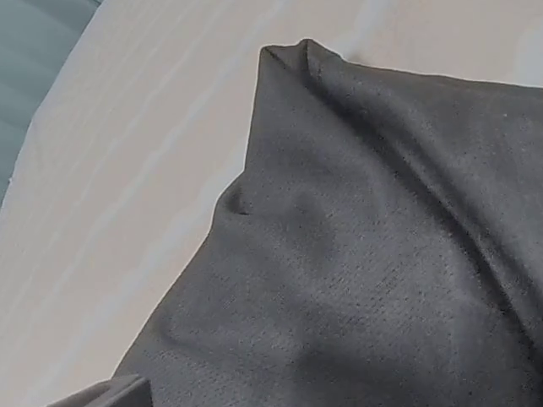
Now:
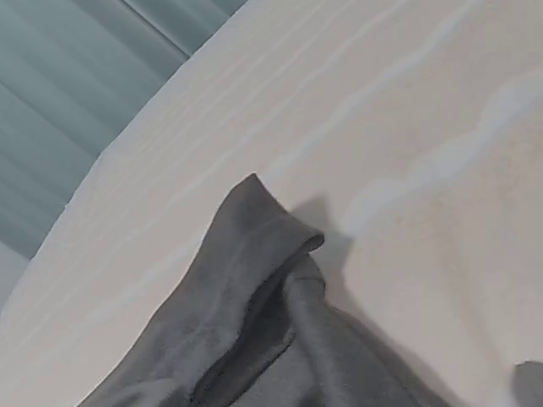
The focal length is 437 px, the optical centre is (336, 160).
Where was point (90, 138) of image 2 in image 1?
[15, 111]
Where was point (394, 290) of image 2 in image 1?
[422, 36]
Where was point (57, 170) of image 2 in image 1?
out of view
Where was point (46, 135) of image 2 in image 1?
out of view
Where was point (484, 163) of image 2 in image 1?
out of view
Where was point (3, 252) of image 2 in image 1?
out of view
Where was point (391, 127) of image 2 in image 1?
out of view
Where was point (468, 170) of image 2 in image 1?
out of view
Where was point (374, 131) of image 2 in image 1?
out of view
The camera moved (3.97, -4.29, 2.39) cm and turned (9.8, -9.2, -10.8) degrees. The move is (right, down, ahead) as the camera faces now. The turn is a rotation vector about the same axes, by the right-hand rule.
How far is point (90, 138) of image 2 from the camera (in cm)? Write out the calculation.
In image 1: (15, 111)
Lens distortion: too large to triangulate
Estimated depth ≈ 168.9 cm
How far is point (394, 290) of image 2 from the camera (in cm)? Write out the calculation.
In image 1: (422, 36)
Lens distortion: small
Corrected for the turn = (422, 36) rotated by (-9.8, 9.2, 10.8) degrees = (509, 135)
Parallax in y = 135 − 290 = -155 px
Pixels from centre = 135 − 160 = -25 px
Depth = (focal length × move down − pixels from centre × move ahead) / parallax = (437 × (-4.29) − (-25) × 2.39) / (-155) = (-1874.73 − (-59.75)) / (-155) = -1814.98 / (-155) = 11.7 cm
